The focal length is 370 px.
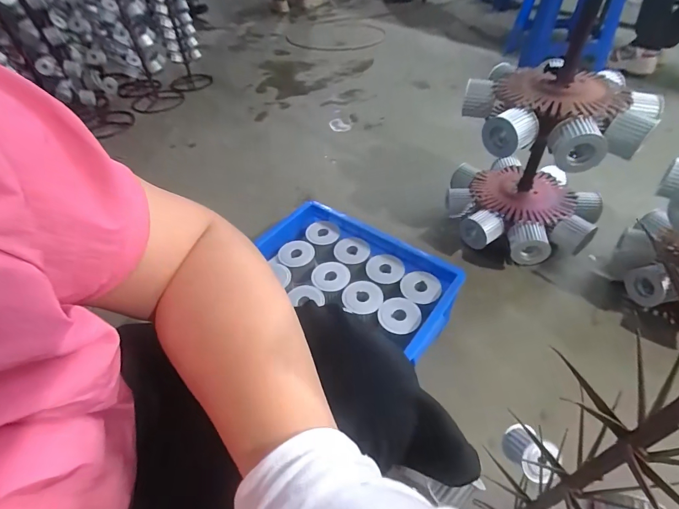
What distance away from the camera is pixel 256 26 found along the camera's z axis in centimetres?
217.5

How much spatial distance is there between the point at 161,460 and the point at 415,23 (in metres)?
2.518

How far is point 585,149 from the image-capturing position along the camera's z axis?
23.69 inches

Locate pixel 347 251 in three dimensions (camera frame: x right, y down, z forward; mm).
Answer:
(17, -7, 799)

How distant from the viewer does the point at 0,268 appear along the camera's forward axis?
13.6 centimetres

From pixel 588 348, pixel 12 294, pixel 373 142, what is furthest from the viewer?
pixel 373 142

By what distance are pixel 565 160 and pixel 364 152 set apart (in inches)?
29.20

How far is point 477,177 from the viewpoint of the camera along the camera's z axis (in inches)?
36.12

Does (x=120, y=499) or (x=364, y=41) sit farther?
(x=364, y=41)

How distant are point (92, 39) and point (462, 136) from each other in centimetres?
151.3

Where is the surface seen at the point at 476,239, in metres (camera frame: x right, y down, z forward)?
(0.308, -0.034, 0.828)

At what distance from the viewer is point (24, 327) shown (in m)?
0.141

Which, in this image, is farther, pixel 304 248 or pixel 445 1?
pixel 445 1

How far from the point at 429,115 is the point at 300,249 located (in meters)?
0.790

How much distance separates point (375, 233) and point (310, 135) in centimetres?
76.9

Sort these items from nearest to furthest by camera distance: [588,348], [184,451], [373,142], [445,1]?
[184,451] < [588,348] < [373,142] < [445,1]

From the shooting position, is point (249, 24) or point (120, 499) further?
point (249, 24)

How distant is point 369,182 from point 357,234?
0.538 m

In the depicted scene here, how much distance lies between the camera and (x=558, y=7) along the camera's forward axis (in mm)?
1371

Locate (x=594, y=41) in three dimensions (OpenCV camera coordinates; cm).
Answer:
(98.2, -82.3, 141.7)

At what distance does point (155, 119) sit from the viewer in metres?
1.430

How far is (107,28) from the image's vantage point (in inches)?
55.29

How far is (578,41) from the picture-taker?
63.5 cm
